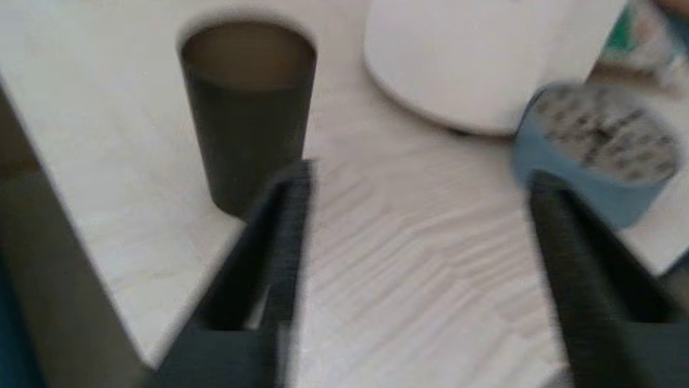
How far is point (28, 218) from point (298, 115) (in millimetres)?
1108

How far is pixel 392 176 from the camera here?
411mm

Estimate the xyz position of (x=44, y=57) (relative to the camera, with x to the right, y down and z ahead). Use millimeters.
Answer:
(-276, -126, 480)

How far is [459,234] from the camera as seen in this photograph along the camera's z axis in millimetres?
372

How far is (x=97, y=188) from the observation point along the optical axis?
37.4 centimetres

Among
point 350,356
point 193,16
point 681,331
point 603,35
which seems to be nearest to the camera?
point 681,331

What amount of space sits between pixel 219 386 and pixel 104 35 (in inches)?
20.82

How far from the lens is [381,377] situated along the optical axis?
0.291m

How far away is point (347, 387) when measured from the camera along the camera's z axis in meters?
0.286

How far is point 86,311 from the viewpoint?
1.035 meters

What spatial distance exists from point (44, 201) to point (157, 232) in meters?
1.035

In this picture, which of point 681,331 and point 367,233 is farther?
point 367,233

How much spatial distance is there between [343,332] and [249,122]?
0.451 ft

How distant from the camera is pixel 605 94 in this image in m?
0.433

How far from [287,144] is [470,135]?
0.208m

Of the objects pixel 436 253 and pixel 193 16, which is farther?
pixel 193 16

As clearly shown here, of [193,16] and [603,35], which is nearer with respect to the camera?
[603,35]

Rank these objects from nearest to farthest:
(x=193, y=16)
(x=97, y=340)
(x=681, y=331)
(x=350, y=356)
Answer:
(x=681, y=331) < (x=350, y=356) < (x=193, y=16) < (x=97, y=340)

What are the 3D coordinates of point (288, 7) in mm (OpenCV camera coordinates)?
(-65, -219, 601)

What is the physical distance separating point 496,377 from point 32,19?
54.1 centimetres

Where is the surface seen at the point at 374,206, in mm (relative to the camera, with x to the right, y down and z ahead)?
(23, 9, 385)

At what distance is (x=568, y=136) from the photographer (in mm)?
380

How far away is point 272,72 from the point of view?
1.110ft
